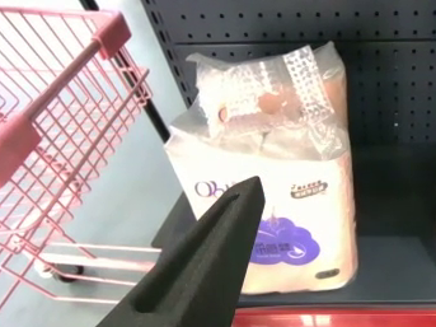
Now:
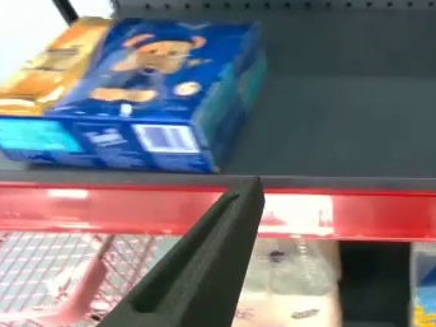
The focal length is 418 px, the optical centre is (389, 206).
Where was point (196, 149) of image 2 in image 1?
out of view
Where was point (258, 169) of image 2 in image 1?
out of view
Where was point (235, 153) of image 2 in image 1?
out of view
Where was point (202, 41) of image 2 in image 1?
out of view
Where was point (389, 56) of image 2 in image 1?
out of view
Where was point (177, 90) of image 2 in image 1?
out of view
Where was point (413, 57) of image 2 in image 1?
out of view
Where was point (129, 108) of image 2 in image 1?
out of view
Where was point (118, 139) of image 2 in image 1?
out of view
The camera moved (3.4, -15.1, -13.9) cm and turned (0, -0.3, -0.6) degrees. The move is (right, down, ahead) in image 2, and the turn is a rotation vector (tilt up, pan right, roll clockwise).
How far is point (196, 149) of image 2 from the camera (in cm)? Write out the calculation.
Match in image 1: out of view, so can't triangulate
Depth ≈ 28.3 cm
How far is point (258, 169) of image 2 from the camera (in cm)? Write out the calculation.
Match in image 1: out of view, so can't triangulate
Depth ≈ 31.1 cm
